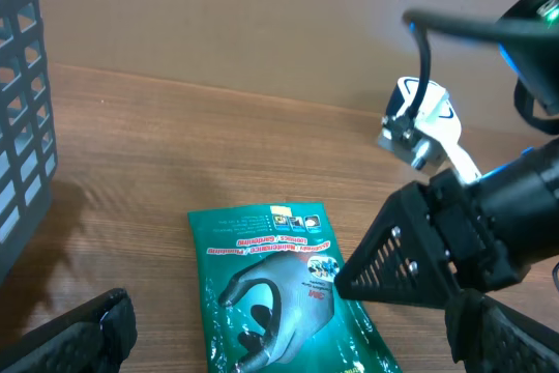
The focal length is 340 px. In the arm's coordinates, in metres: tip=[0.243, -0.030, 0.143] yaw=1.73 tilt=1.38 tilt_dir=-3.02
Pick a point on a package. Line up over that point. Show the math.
Package: at (273, 280)
Spot straight below the gripper: below the image
Error right in the image ≈ 0.012 m
Error up in the image ≈ 0.117 m
Image right, in the arm's axes = (cos(yaw), sin(yaw)) = (cos(1.73), sin(1.73)) = (-0.159, 0.987)
Image up, in the arm's axes = (-sin(yaw), cos(yaw)) = (-0.987, -0.159)
Move = error right · image right + error up · image up = 0.012 · (-0.159, 0.987) + 0.117 · (-0.987, -0.159) = (-0.117, -0.007) m
New position = tip + move = (0.243, -0.030) + (-0.117, -0.007) = (0.126, -0.037) m
Distance to move = √((-0.117)² + (-0.007)²) = 0.117 m
Lined up before moving (within 0.02 m)? 0.117 ≥ 0.02, so no
